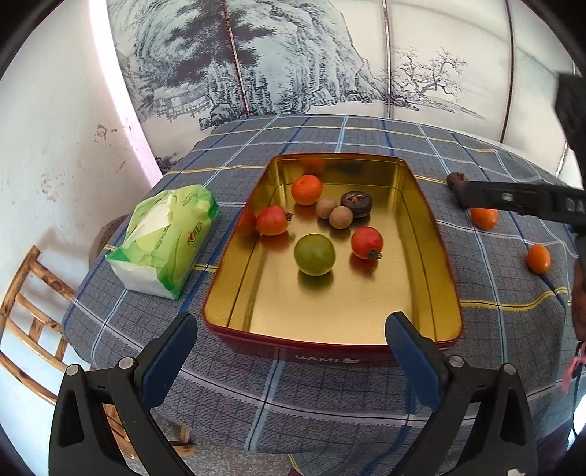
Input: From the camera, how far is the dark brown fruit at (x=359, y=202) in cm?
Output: 24.0cm
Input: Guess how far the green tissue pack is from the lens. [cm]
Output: 19.4cm
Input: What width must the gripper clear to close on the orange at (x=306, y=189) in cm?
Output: 3.7cm
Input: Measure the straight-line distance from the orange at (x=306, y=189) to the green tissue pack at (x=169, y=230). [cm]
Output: 15.7cm
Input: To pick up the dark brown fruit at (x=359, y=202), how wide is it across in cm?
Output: 3.4cm
